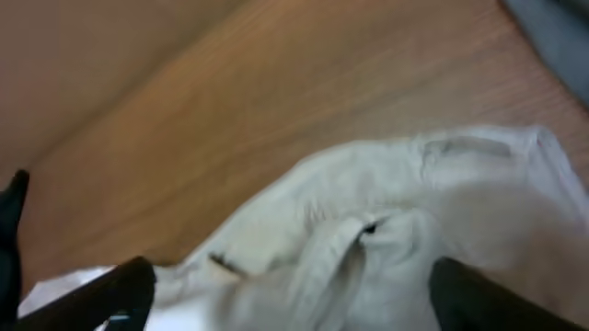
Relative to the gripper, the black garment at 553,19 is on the right.
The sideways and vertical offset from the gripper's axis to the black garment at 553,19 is 0.133 m to the right and 0.076 m up.
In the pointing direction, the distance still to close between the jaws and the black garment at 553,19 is 0.098 m.
